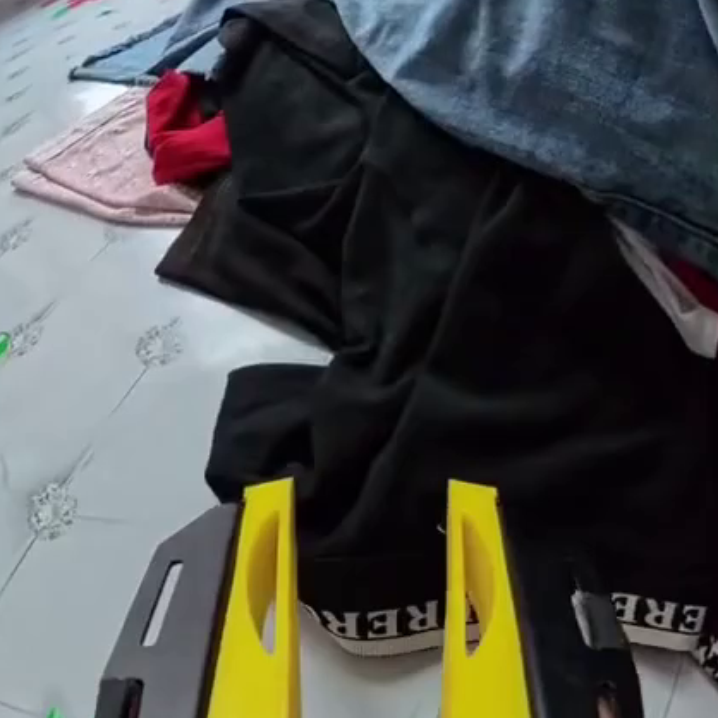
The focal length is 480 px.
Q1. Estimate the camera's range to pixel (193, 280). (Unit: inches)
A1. Approx. 13in

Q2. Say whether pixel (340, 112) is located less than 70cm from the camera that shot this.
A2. Yes

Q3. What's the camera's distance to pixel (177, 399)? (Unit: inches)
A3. Approx. 11in

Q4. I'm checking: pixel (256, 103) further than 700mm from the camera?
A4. No

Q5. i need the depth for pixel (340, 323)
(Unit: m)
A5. Approx. 0.29m

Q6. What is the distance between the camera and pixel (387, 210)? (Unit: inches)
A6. Approx. 11in

